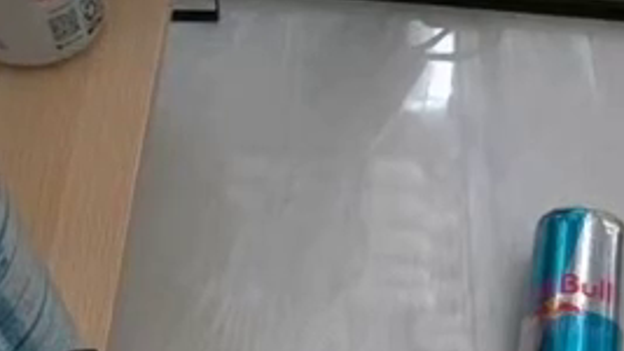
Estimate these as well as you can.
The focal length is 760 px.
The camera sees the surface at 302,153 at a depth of 52 cm.
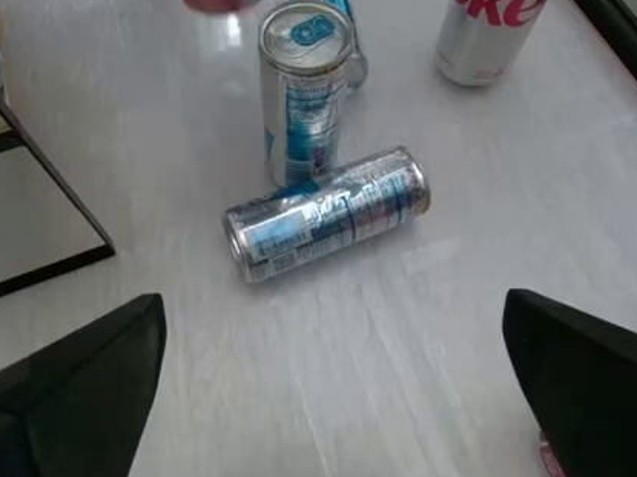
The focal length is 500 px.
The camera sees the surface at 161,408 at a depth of 31 cm.
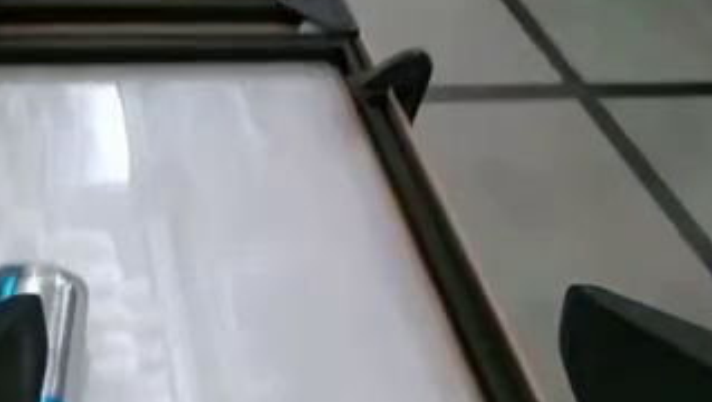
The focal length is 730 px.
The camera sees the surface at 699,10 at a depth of 259 cm.
